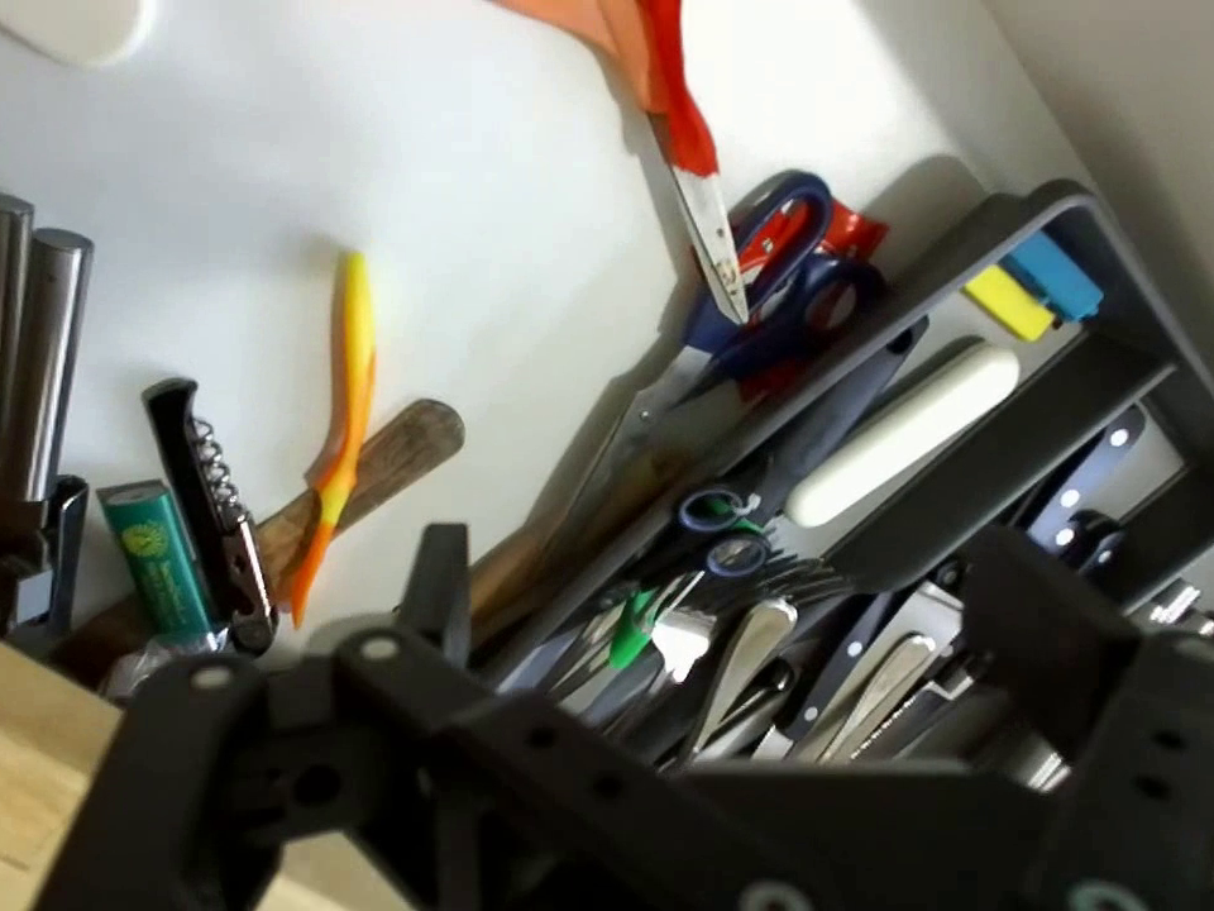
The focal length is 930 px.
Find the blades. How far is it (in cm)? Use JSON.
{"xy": [703, 228], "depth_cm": 34.7}
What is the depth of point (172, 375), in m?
0.360
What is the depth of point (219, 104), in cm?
31.9
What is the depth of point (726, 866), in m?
0.072
